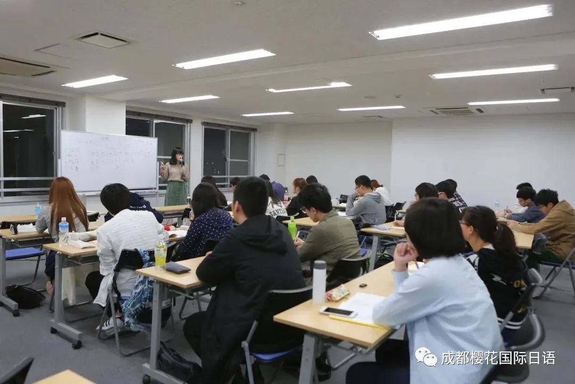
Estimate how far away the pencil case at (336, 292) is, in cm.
208.4
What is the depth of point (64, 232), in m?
3.393
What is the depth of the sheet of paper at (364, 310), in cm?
195.6
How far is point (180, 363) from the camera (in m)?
2.508
